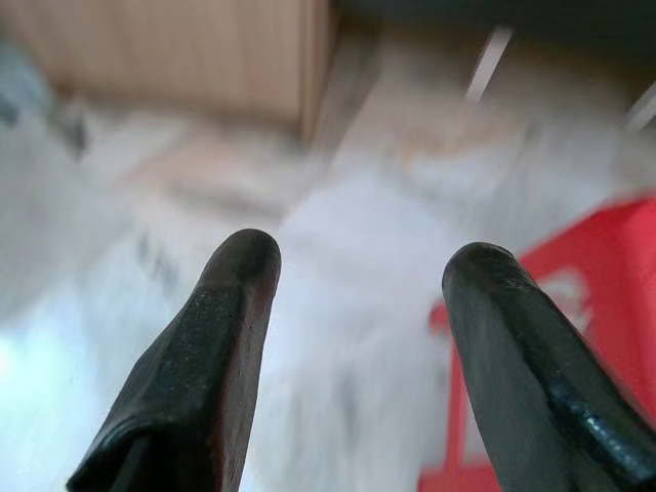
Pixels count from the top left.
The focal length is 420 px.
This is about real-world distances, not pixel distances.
Question: how far apart the point at <349, 179> and the point at <336, 238>
Answer: 0.144 m

Question: Out of the point at <336, 238> and the point at <632, 254>, which one is the farther away?
Answer: The point at <336, 238>

Question: i need the depth for the point at <18, 80>
Answer: 0.988 m

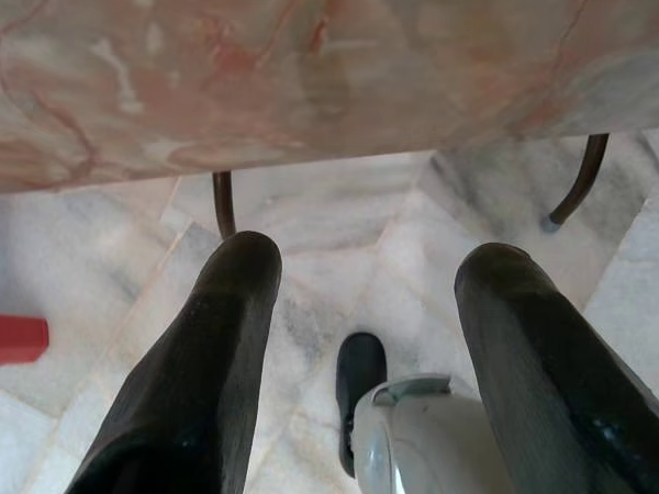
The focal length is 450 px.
Question: how far apart the point at <162, 60> and the point at <603, 238>
Answer: 0.695 m

Question: Out of the point at <141, 136> and the point at <310, 397>, which one is the farther away?
Answer: The point at <310, 397>

Question: i need the depth for the point at <162, 60>
Answer: 0.214 m

